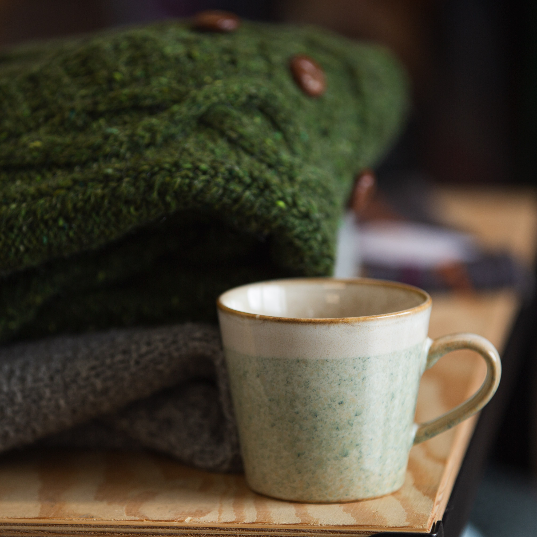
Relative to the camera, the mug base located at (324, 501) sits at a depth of 14.7 inches.
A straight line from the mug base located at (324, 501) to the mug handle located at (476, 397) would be 3.1 inches long.
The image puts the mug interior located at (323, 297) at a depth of 16.4 inches.
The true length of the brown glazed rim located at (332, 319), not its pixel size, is 3.6 inches.
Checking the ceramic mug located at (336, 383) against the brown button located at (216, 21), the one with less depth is the ceramic mug.
